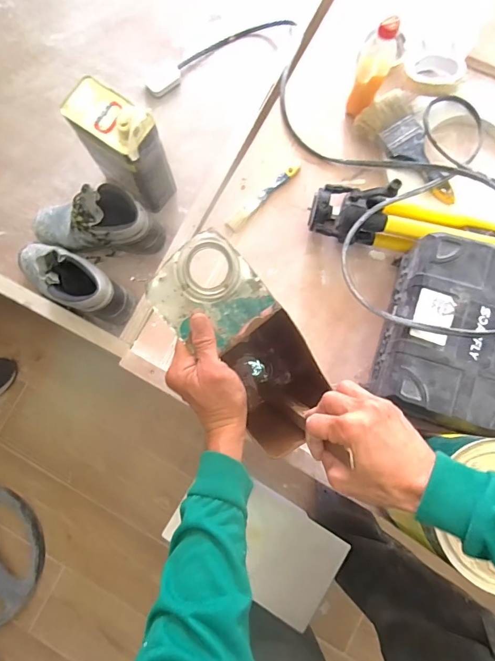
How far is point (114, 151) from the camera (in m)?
0.78
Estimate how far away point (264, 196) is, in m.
0.72
